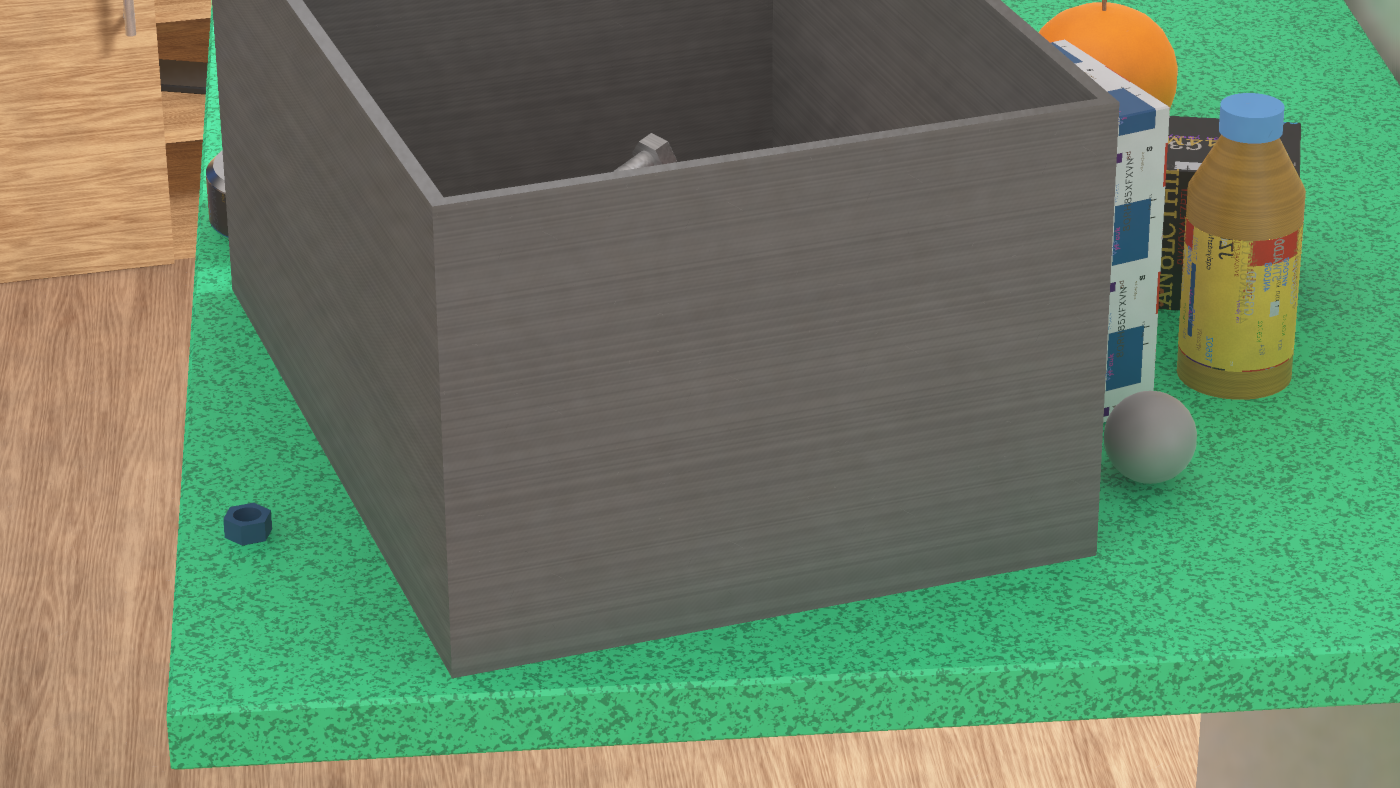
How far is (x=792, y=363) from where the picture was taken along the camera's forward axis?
1575mm

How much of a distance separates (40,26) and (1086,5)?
1.987m

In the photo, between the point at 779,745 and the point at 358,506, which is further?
the point at 779,745

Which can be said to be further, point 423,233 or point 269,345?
point 269,345

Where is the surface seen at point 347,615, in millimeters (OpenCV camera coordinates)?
(-154, 97, 1633)

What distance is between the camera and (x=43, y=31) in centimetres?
383.1

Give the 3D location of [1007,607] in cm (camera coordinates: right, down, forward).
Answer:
(13.4, 9.3, 163.6)

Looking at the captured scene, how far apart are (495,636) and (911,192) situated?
0.257m

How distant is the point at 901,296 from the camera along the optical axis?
1.579 metres

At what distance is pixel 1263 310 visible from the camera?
5.859 feet

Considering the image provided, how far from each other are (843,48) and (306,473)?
13.68 inches

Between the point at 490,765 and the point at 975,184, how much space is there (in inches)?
64.51

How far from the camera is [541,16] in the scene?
1904 mm

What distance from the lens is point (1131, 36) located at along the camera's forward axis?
6.660ft

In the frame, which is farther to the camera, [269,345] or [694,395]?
[269,345]

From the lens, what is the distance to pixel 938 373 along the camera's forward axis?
1602 mm

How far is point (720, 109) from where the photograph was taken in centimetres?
196.4
